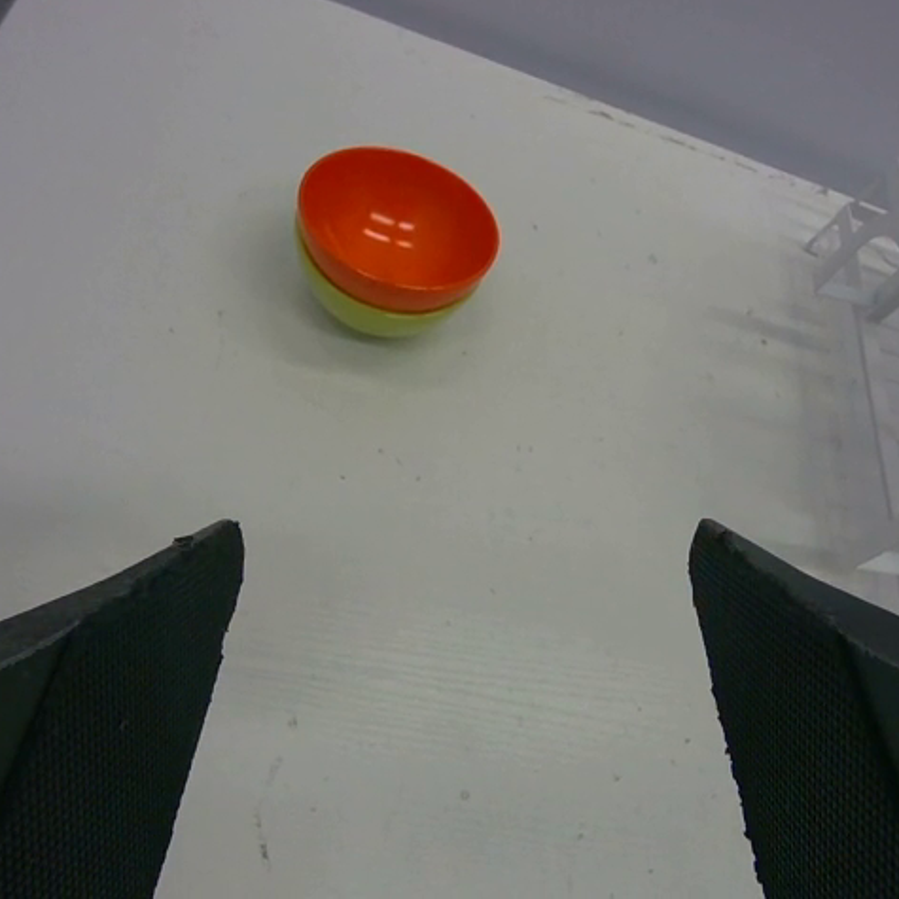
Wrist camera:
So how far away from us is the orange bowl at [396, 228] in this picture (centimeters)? 44 cm
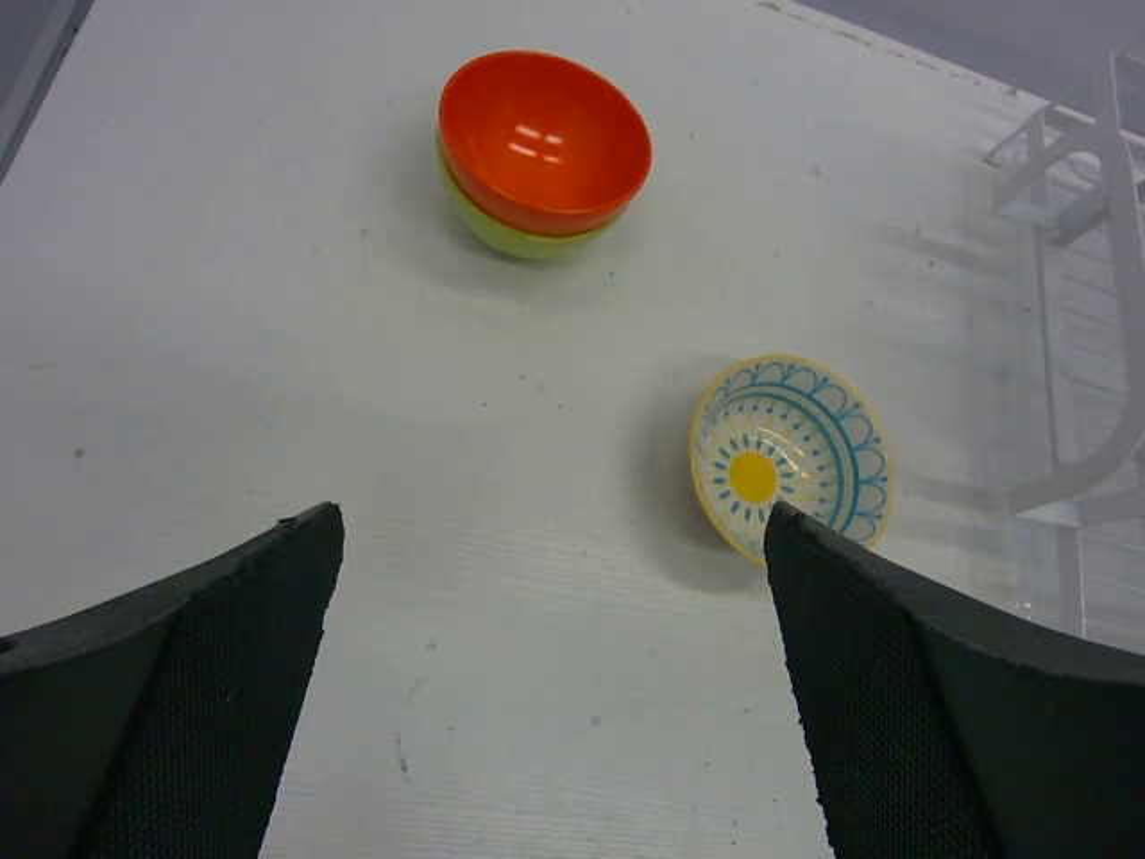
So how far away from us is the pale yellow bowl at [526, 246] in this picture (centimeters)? 37 cm
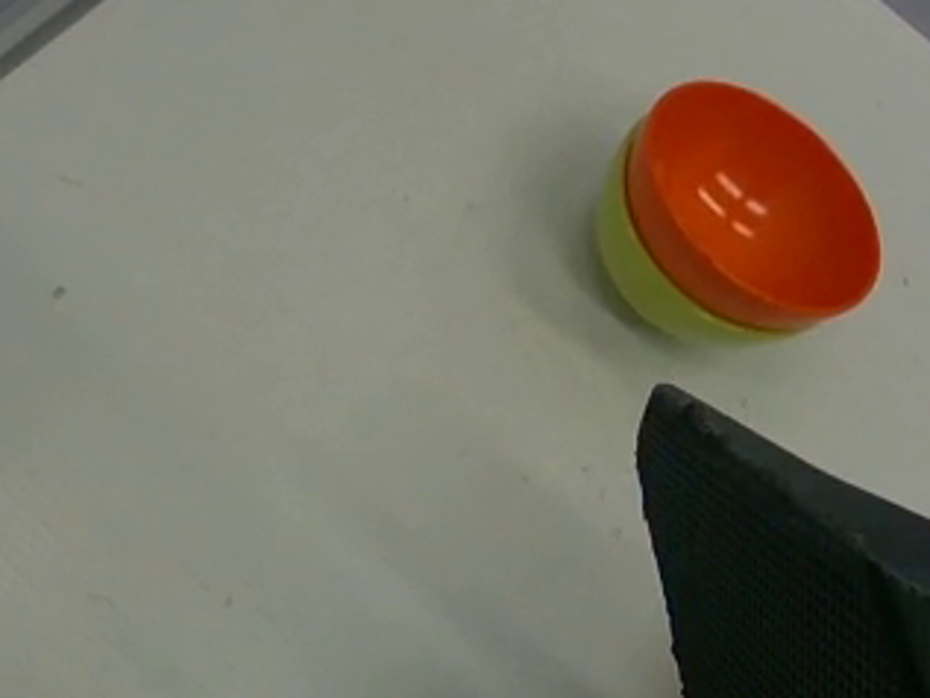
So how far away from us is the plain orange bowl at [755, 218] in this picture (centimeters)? 49 cm
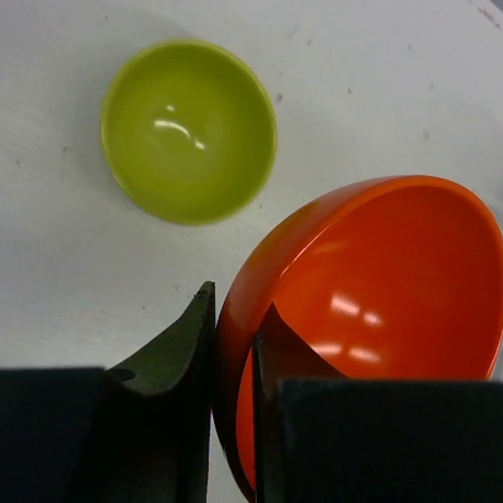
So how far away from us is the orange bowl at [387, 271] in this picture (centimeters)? 18 cm
